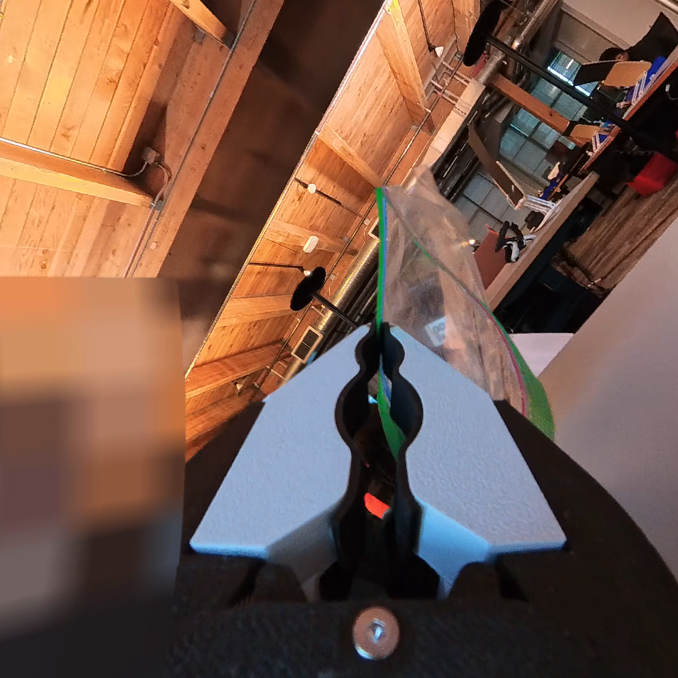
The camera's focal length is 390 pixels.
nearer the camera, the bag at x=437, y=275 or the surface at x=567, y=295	The bag at x=437, y=275
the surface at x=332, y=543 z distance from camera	0.2 feet
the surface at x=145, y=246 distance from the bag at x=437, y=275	12.0 feet
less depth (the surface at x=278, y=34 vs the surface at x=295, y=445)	The surface at x=295, y=445
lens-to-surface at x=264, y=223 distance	10.2 feet
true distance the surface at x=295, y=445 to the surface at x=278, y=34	11.3 feet
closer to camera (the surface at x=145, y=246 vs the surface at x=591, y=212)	The surface at x=591, y=212
